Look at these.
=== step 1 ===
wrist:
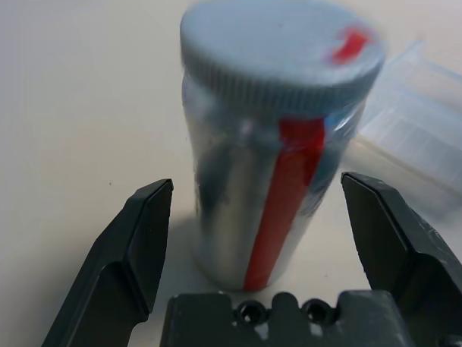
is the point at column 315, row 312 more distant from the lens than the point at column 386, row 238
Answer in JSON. {"result": false}
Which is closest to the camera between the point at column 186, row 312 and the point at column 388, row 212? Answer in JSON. {"result": "point at column 186, row 312"}
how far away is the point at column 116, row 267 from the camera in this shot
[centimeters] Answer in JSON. {"result_cm": 7.6}
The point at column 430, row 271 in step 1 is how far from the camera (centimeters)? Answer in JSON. {"result_cm": 7.2}
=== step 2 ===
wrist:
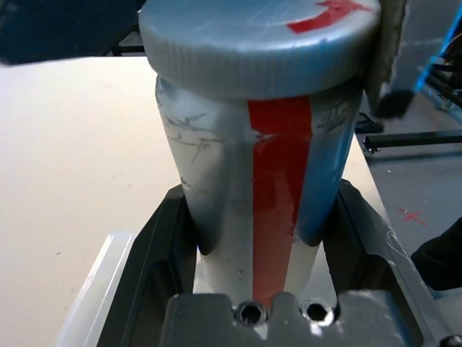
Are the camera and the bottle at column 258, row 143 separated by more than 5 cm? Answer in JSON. {"result": true}
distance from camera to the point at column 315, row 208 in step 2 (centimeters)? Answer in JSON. {"result_cm": 9.4}
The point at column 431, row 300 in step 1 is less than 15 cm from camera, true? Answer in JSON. {"result": true}
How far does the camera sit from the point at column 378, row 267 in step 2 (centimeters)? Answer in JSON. {"result_cm": 8.4}
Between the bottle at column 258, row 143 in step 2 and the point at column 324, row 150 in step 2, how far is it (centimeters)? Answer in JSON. {"result_cm": 1.8}
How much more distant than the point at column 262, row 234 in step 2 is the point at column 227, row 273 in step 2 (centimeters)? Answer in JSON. {"result_cm": 2.2}
